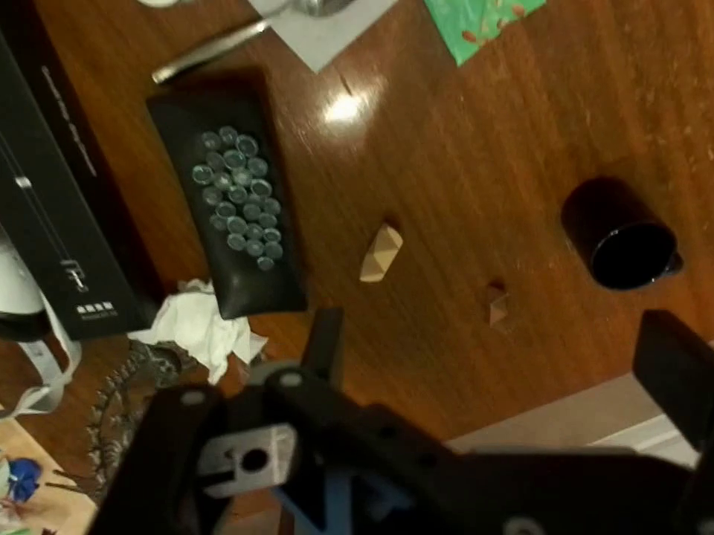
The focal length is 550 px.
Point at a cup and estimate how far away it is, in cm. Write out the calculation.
Pixel: (639, 255)
Endpoints: (589, 180), (649, 283)
Size in the image = sqrt((649 - 589)^2 + (283 - 180)^2) = 119 px
Physical size ≈ 12.0 cm
Depth = focal length * physical size / size in the image = 550 * 12.0 / 119 = 55.5 cm
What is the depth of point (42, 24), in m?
0.46
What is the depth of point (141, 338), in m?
0.62
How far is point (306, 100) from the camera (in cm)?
51.2
